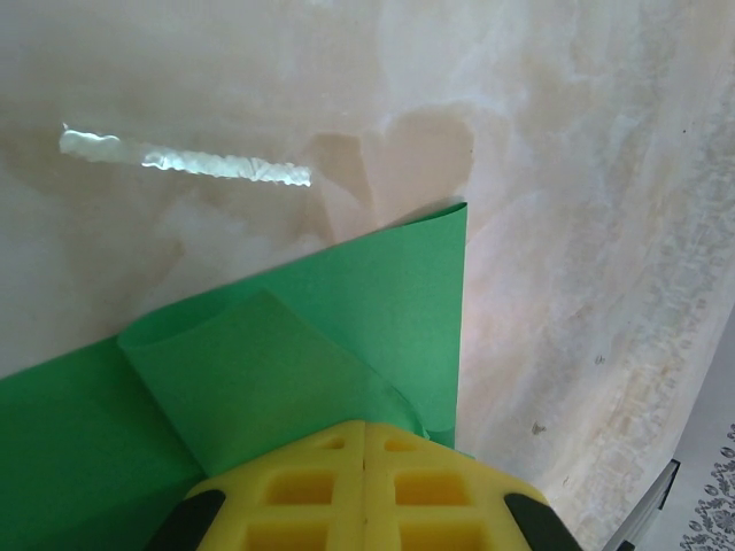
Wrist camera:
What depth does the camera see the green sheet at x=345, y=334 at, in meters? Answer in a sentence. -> The green sheet at x=345, y=334 sits 0.080 meters from the camera.
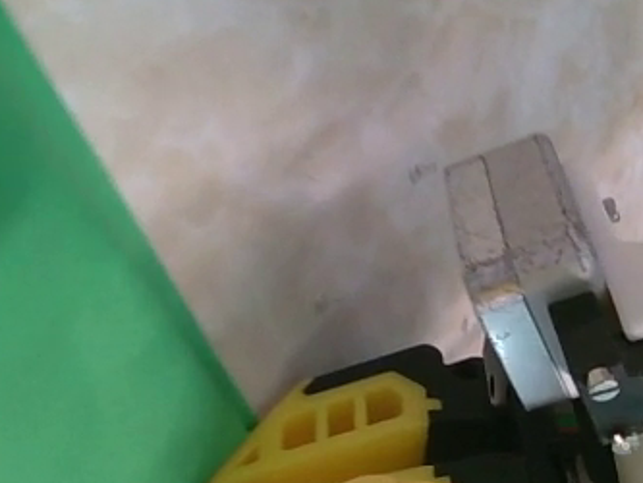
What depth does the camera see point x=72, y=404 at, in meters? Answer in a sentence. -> Point x=72, y=404 sits 0.162 meters from the camera.
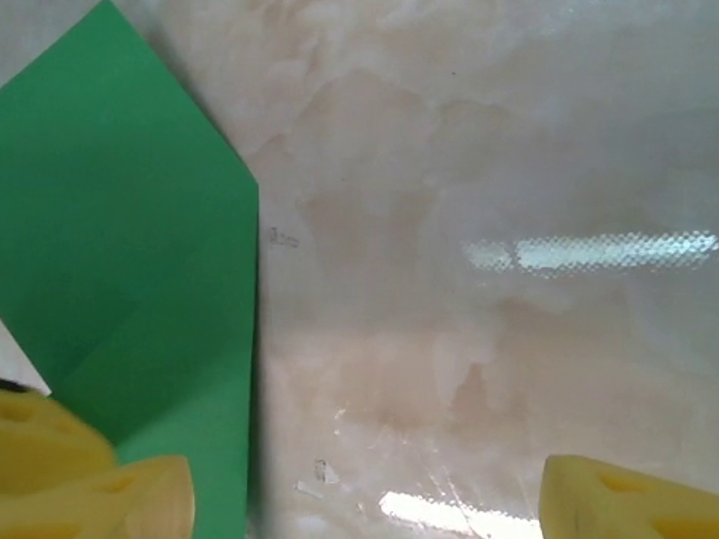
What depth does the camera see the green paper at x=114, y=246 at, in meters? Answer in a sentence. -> The green paper at x=114, y=246 sits 0.194 meters from the camera.
